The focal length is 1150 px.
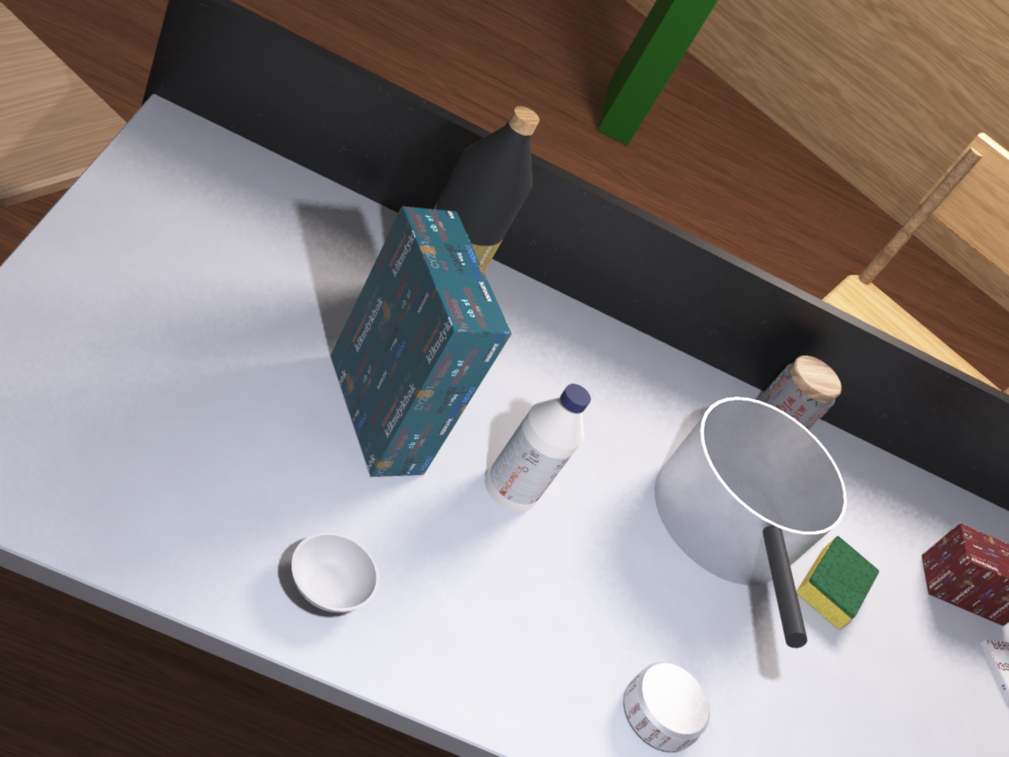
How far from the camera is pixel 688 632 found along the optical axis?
4.210 ft

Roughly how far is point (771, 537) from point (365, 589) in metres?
0.46

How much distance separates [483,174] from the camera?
126.9 centimetres

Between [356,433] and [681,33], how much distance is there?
7.284 ft

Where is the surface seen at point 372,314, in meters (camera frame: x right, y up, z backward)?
(-0.142, 0.069, -1.237)

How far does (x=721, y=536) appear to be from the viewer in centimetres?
132.3

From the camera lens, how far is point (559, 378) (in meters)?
1.48

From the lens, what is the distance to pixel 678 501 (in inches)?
53.40

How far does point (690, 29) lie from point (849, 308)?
112.5 cm

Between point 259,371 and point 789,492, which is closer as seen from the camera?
point 259,371

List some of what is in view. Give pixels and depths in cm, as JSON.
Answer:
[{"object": "pot", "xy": [767, 484], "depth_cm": 149.0}, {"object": "can", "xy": [667, 706], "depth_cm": 115.7}]

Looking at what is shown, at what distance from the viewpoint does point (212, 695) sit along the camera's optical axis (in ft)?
5.68

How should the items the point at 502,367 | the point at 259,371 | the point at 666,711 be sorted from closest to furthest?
the point at 666,711 → the point at 259,371 → the point at 502,367

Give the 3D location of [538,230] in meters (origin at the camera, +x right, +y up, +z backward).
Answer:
(0.046, 0.199, -1.542)

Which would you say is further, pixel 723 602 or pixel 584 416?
pixel 584 416

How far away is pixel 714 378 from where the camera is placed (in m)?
1.62

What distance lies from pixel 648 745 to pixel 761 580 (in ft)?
0.97

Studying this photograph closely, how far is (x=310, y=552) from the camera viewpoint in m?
1.12
